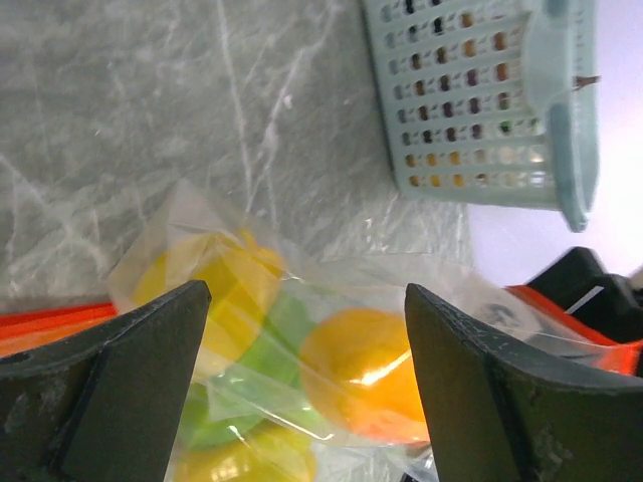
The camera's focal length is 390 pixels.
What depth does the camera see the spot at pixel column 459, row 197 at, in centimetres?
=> 38.2 cm.
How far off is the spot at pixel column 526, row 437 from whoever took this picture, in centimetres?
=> It's 6.3 cm away.
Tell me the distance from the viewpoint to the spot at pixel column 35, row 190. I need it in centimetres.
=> About 17.1 cm from the camera.
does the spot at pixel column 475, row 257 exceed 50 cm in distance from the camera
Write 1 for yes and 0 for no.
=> 1
